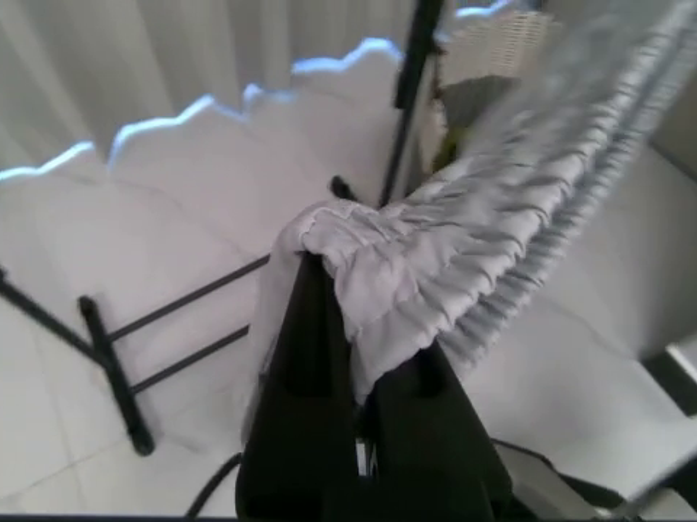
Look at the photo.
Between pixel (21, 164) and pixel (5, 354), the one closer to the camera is pixel (5, 354).
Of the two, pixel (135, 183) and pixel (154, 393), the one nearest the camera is pixel (154, 393).
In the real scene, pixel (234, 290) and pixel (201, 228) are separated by 211 mm, point to point.
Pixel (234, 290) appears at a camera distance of 1145 mm.
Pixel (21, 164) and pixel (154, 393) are 775 mm apart.
